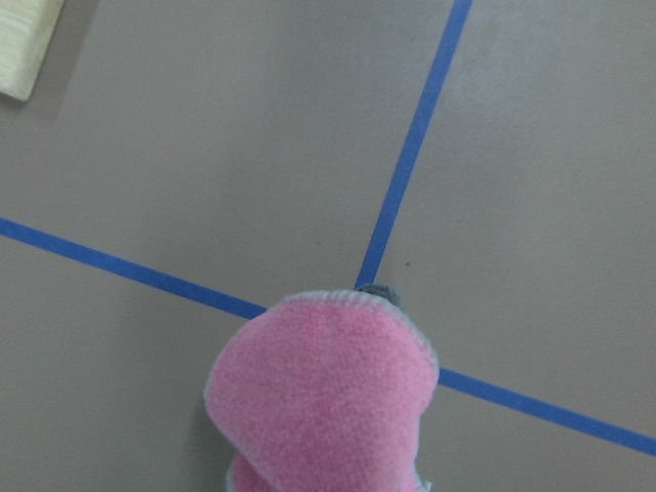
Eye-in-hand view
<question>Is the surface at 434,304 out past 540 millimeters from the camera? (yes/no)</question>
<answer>No</answer>
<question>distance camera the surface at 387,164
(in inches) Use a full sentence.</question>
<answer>The distance between the lens and the surface at 387,164 is 10.8 inches.</answer>
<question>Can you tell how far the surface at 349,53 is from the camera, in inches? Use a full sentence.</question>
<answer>The estimated depth of the surface at 349,53 from the camera is 10.8 inches.</answer>
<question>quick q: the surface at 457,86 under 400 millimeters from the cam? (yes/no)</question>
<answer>Yes</answer>
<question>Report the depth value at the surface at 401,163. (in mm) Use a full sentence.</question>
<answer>The estimated depth of the surface at 401,163 from the camera is 274 millimeters.</answer>
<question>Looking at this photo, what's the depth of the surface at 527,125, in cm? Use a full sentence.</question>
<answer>The z-distance from the camera to the surface at 527,125 is 27.1 centimeters.</answer>
